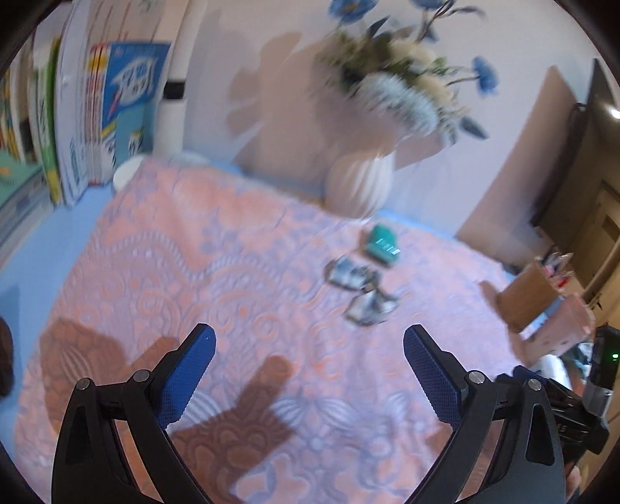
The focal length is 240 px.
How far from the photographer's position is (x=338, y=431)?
137 millimetres

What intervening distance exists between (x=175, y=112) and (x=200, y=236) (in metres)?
0.203

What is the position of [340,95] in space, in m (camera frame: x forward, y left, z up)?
(0.306, -0.051, 0.253)

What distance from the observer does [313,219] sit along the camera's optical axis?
312 mm

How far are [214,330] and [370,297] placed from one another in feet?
0.489

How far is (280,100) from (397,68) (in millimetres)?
186

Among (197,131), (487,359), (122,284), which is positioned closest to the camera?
(122,284)

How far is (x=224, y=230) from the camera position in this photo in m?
0.241

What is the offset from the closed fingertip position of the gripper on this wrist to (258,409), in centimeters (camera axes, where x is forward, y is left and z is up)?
(0.4, 3.3, -6.6)

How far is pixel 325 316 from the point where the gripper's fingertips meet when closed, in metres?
0.084

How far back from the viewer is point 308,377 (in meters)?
0.164

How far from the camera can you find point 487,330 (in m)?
0.273

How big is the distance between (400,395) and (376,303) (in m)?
0.093

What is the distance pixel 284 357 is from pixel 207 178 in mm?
244

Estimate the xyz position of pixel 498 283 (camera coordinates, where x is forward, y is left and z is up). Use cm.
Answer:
(39.6, -41.7, -5.5)

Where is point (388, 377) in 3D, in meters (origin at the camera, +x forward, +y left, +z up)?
(0.182, -0.070, -0.104)

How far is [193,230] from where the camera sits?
0.222 meters

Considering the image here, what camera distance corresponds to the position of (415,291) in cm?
28.0

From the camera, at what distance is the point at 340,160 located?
308mm

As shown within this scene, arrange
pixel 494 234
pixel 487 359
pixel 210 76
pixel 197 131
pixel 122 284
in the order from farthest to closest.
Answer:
pixel 494 234, pixel 197 131, pixel 210 76, pixel 487 359, pixel 122 284

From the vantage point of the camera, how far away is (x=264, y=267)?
22.8cm

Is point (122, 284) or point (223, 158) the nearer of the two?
point (122, 284)

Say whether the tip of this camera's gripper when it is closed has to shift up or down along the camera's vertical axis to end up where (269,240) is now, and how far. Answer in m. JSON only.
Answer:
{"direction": "up", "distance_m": 0.054}

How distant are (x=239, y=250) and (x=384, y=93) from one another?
0.238 meters

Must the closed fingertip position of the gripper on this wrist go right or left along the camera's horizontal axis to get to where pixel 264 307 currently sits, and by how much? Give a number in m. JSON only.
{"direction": "left", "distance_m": 0.036}

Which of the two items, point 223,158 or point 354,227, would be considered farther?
point 223,158

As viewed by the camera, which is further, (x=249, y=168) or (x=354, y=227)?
(x=249, y=168)
